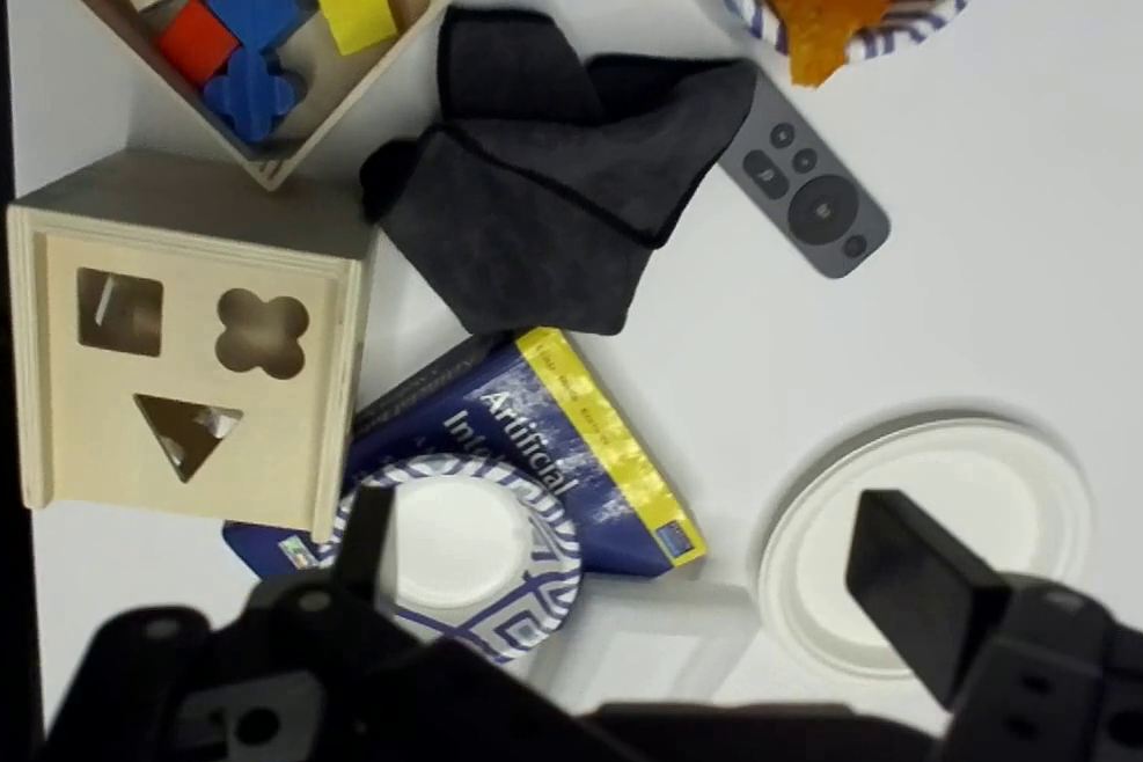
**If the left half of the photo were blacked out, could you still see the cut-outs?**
No.

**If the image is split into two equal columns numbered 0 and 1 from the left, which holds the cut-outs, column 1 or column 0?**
Column 0.

